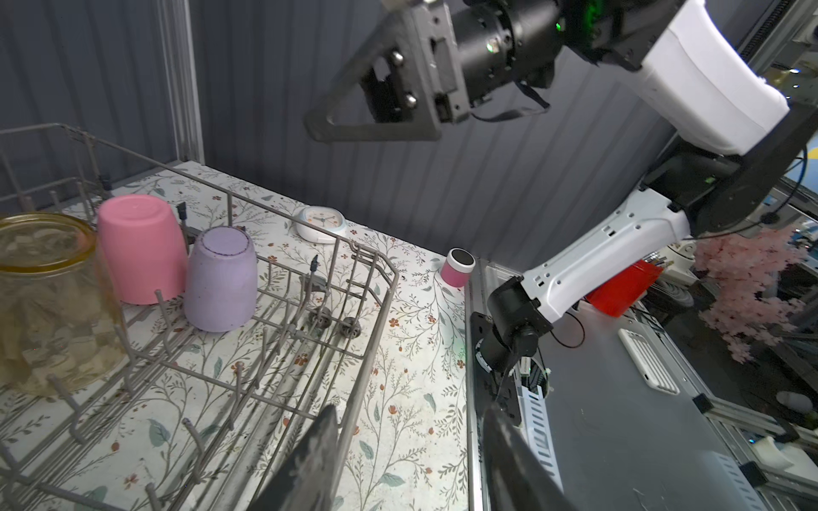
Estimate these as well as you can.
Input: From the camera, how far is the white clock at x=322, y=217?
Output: 62.6 cm
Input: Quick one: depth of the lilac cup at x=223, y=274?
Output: 30.7 cm
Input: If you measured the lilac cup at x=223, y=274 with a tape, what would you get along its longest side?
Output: 12.0 cm
